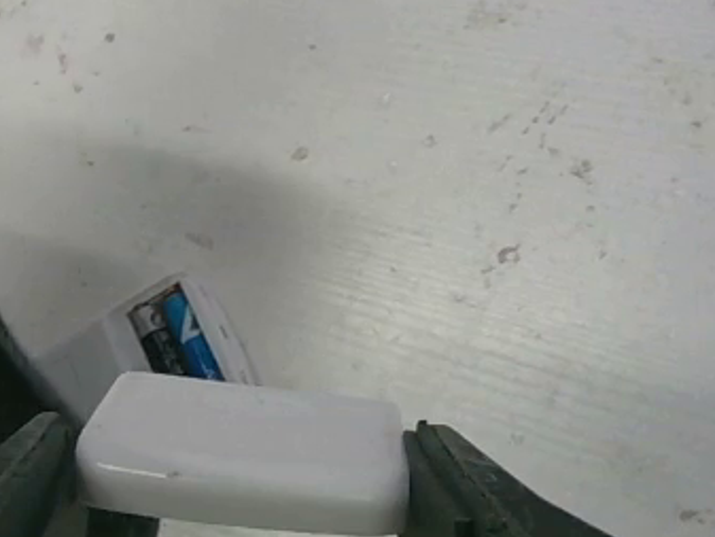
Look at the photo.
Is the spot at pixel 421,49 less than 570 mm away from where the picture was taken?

Yes

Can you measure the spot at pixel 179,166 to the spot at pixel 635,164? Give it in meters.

~0.150 m

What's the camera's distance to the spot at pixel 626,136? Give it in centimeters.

Maybe 29.0 cm.

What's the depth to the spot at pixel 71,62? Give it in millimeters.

About 347 mm from the camera.

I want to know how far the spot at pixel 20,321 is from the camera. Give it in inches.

Depth: 12.7 in.

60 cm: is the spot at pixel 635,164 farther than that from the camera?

No

